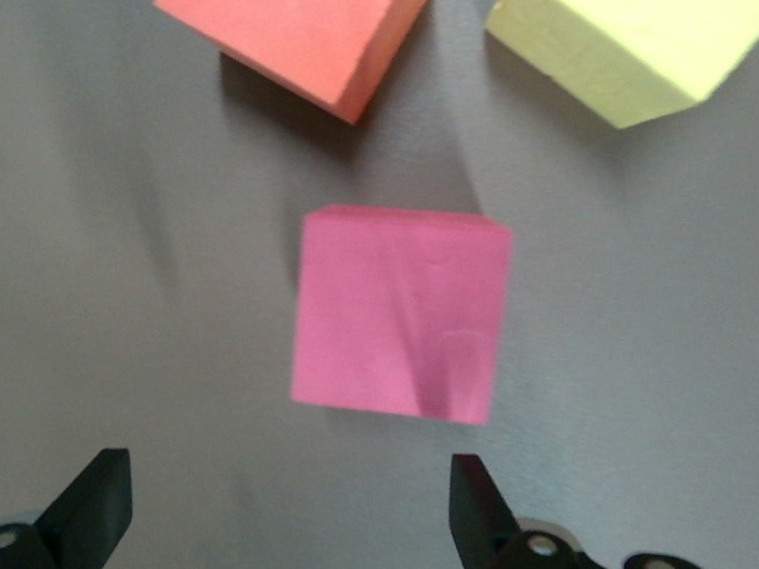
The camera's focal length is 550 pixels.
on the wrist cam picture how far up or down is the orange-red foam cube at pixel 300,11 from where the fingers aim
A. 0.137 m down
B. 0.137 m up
B
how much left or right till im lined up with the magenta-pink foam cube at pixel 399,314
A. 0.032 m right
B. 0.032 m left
A
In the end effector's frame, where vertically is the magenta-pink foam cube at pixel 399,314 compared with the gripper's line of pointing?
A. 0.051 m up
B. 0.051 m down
A
